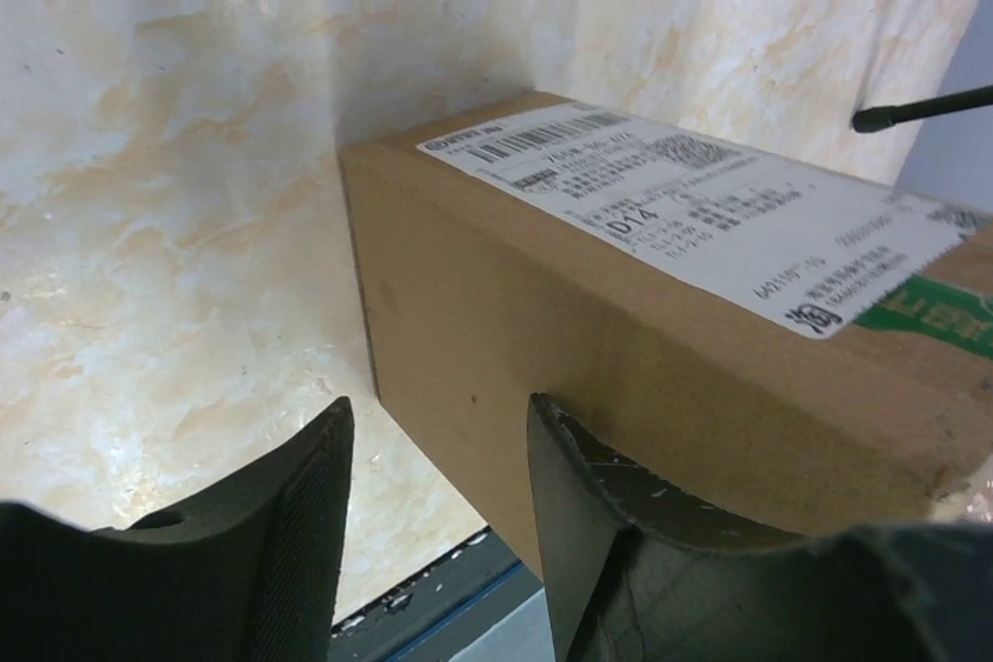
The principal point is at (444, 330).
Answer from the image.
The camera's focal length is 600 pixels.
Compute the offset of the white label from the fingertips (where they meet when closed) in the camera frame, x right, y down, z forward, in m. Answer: (0.082, -0.040, -0.011)
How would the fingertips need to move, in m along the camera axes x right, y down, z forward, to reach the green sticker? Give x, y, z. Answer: (0.096, -0.023, -0.034)
